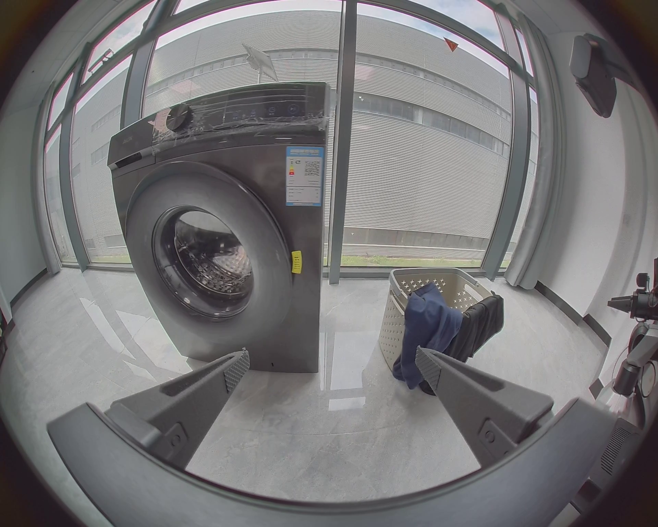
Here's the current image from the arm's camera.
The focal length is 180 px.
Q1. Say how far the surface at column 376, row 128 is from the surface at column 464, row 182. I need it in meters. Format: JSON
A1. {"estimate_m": 0.782}

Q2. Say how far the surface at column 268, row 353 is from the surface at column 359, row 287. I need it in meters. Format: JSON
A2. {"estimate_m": 0.760}

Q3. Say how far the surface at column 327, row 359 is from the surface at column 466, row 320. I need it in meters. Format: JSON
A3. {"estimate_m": 0.528}

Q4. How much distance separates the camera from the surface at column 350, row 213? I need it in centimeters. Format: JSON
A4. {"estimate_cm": 114.0}

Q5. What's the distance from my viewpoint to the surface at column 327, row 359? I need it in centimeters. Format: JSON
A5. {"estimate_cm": 67.3}

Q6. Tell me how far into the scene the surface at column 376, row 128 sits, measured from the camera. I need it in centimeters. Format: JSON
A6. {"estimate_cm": 90.2}

